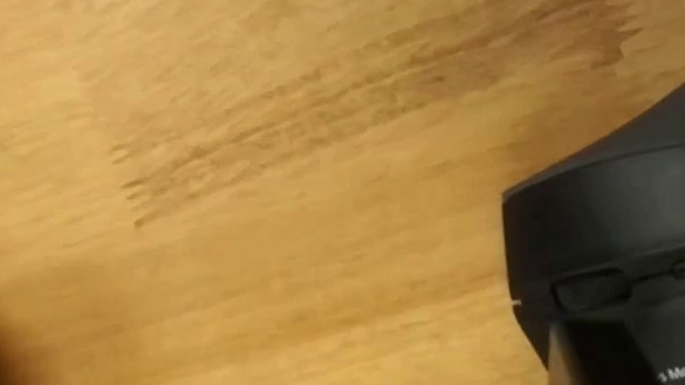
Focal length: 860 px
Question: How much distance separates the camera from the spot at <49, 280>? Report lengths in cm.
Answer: 24.1 cm.

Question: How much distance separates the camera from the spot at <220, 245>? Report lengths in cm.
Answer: 22.9 cm.

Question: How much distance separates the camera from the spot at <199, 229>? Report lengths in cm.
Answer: 23.0 cm.

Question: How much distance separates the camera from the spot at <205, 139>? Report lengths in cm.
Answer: 22.7 cm.

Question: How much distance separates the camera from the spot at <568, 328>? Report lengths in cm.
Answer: 15.7 cm.

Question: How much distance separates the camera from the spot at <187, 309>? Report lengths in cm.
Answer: 23.2 cm.

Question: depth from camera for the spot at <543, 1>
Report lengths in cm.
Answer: 20.4 cm.

